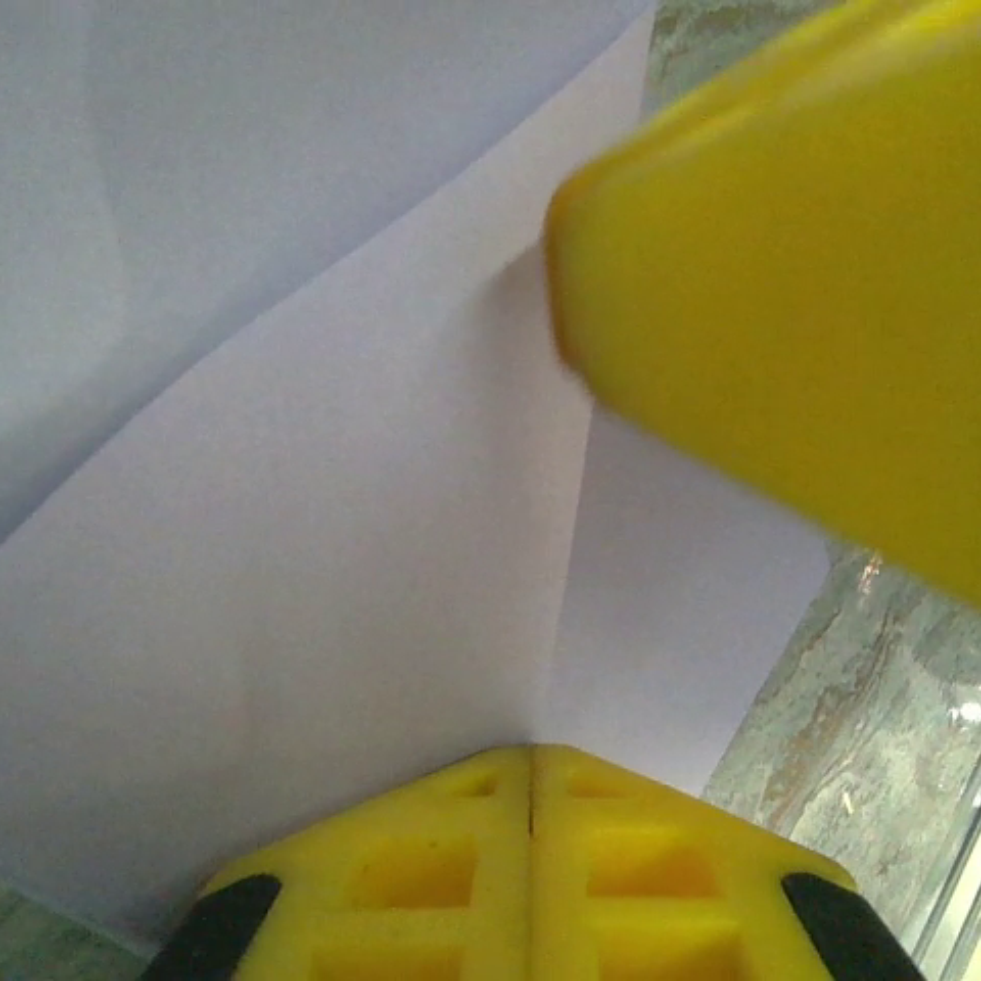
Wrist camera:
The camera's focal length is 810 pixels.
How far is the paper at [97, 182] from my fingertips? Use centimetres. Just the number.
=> 7.4
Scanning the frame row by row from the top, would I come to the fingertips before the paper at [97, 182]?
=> no
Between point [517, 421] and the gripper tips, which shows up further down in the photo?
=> the gripper tips
